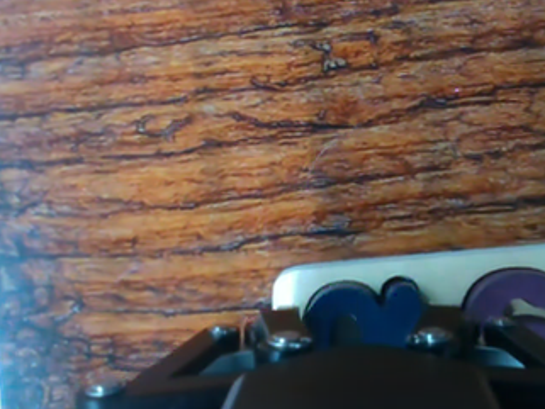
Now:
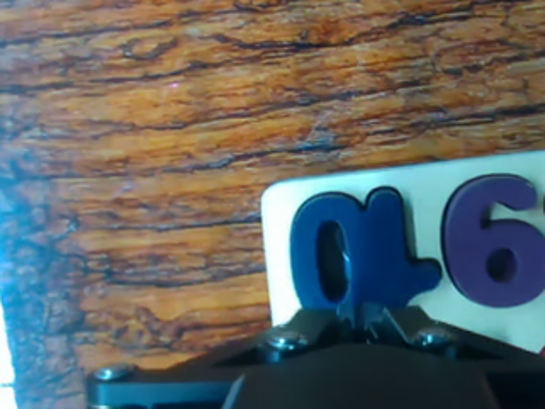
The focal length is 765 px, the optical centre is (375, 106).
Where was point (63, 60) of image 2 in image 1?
[74, 135]
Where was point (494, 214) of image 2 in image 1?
[516, 310]
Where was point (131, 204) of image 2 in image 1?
[137, 286]
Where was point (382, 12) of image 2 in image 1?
[403, 94]
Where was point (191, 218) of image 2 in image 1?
[198, 302]
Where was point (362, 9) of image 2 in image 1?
[382, 90]
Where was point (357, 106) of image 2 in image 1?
[374, 189]
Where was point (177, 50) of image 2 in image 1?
[191, 127]
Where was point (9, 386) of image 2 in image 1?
out of view
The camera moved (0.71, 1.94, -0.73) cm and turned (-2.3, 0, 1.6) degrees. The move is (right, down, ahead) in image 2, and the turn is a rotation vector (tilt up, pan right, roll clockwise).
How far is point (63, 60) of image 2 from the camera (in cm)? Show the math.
Match in image 1: (74, 135)
Lens distortion: small
Corrected for the turn = (74, 135) rotated by (2.3, 0, -1.6) degrees = (75, 113)
Shift in y = 113 − 60 = 53 px
Pixels from centre = 113 − 106 = 7 px
Depth = (focal length × move down − pixels from centre × move ahead) ÷ shift = (765 × 1.94 − 7 × (-0.73)) ÷ 53 = (1484.1 − (-5.11)) ÷ 53 = 1489.21 ÷ 53 = 28.1 cm
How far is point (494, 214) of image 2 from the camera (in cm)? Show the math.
Match in image 1: (516, 310)
Lens distortion: small
Corrected for the turn = (516, 310) rotated by (2.3, 0, -1.6) degrees = (520, 273)
Shift in y = 273 − 214 = 59 px
Pixels from centre = 273 − 106 = 167 px
Depth = (focal length × move down − pixels from centre × move ahead) ÷ shift = (765 × 1.94 − 167 × (-0.73)) ÷ 59 = (1484.1 − (-121.91)) ÷ 59 = 1606.01 ÷ 59 = 27.2 cm
